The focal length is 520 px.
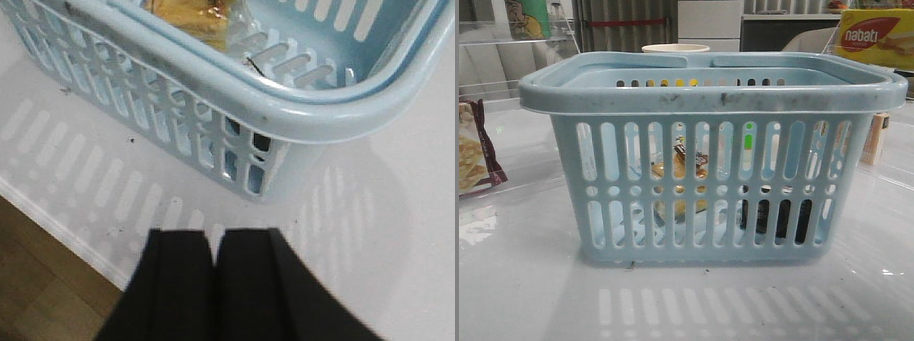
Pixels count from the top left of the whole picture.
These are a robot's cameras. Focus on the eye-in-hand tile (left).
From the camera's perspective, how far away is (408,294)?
376 mm

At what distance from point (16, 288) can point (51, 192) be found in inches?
33.26

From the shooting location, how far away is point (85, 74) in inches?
14.23

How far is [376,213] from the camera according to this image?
15.76 inches

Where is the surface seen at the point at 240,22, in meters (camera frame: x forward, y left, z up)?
(0.463, -0.012, 0.134)

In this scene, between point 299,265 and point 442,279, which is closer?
point 299,265

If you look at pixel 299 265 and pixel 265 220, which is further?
pixel 265 220

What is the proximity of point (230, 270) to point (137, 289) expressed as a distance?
1.8 cm

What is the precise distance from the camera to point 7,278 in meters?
1.142

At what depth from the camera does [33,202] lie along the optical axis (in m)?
0.387

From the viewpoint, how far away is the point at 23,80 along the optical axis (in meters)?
0.432

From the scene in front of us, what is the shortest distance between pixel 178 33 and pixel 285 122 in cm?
6.3

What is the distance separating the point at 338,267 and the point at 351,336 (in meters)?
0.312

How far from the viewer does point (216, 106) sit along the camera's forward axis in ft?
0.753

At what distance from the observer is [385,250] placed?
38.8 cm

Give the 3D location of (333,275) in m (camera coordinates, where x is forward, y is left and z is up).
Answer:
(0.378, -0.074, -0.073)

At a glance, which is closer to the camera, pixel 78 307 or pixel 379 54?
pixel 379 54
